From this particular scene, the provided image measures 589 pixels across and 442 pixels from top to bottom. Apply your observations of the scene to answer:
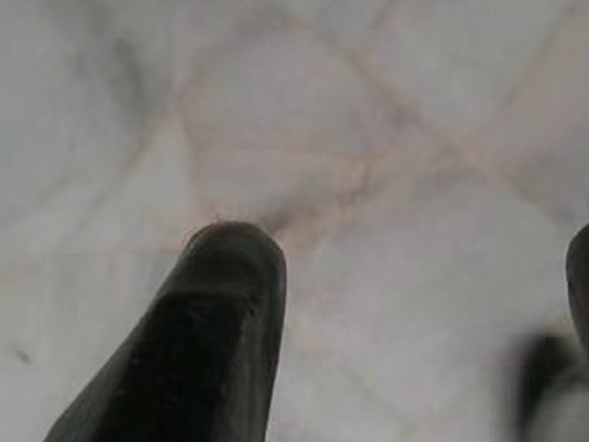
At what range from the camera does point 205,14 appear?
0.73m

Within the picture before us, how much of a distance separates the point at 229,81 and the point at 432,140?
0.21m

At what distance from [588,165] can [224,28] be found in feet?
1.24

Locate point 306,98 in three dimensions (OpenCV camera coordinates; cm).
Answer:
(1.1, -11.9, 69.3)

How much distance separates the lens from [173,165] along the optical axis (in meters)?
0.72

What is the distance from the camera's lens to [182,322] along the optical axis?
0.235 feet

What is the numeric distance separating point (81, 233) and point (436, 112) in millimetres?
374

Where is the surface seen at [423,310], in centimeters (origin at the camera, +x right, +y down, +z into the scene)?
(12.0, 8.3, 65.6)

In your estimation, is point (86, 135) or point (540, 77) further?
point (86, 135)

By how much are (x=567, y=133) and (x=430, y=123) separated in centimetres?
12.7

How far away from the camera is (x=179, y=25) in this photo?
733 millimetres

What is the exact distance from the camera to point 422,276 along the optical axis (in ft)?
2.16

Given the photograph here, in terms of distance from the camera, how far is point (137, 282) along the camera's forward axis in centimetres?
72.5

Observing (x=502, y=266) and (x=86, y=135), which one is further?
(x=86, y=135)

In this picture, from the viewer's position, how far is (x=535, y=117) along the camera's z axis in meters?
0.64

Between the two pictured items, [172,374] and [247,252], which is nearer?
[172,374]

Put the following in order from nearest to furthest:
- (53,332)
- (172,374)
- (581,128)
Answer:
(172,374) < (581,128) < (53,332)

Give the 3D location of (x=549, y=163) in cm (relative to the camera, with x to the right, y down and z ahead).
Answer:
(23.4, -5.4, 63.6)

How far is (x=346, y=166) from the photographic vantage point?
680mm

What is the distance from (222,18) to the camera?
720 millimetres

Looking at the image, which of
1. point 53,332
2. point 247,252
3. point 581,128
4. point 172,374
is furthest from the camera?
point 53,332

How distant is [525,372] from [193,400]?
24.49 inches

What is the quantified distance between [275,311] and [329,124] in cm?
60.7
